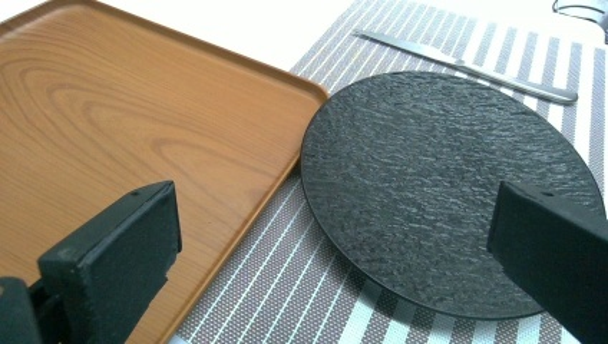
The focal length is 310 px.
In this picture, how far from the camera is the spot at pixel 547,320? Round it.
Around 0.19 meters.
Is the spot at pixel 167,35 nearer the camera than the spot at pixel 567,145, or is it the reverse?
The spot at pixel 567,145.
Quick one: depth of the spot at pixel 192,103? Round it.
Around 0.29 meters.
